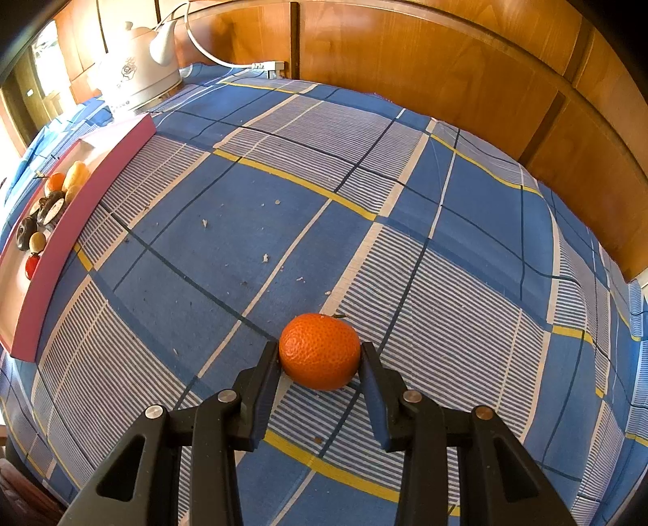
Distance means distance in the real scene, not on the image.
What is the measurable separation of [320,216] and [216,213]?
7.7cm

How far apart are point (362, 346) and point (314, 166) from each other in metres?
0.154

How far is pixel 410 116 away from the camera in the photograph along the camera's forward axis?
24.2 centimetres

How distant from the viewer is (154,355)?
0.122 metres

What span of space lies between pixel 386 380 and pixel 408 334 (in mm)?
56

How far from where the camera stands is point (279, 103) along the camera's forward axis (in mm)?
249

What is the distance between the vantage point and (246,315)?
139 mm

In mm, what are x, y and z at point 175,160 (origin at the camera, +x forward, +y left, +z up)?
(197, 144, 122)

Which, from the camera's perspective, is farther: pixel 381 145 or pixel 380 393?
pixel 381 145

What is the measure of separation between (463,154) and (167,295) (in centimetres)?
32.0

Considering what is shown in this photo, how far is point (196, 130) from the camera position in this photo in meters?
0.220

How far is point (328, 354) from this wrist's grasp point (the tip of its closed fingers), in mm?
29

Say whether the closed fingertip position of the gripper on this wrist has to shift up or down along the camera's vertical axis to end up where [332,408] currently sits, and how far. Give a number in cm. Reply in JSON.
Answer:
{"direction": "down", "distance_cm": 2.9}

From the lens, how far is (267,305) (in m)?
0.142

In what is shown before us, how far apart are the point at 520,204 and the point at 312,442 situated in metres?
0.289

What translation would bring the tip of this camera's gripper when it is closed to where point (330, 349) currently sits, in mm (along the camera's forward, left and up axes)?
(-27, -4, 8)

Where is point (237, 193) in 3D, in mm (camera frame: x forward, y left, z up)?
(179, 64, 70)

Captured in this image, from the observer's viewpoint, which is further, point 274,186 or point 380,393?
point 274,186

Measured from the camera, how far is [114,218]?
0.164 meters

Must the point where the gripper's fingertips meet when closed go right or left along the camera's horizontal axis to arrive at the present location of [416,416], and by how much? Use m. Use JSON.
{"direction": "right", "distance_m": 0.031}

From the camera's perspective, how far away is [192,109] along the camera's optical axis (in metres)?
0.244

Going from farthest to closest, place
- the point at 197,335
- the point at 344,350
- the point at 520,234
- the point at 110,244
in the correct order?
1. the point at 520,234
2. the point at 110,244
3. the point at 197,335
4. the point at 344,350

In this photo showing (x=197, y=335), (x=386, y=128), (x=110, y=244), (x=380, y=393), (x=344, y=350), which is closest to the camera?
(x=380, y=393)

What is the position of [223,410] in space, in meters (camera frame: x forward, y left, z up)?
(0.070, 0.031, -0.042)

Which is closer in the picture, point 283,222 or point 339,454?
point 339,454

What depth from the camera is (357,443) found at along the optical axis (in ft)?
0.360

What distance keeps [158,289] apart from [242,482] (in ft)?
0.423
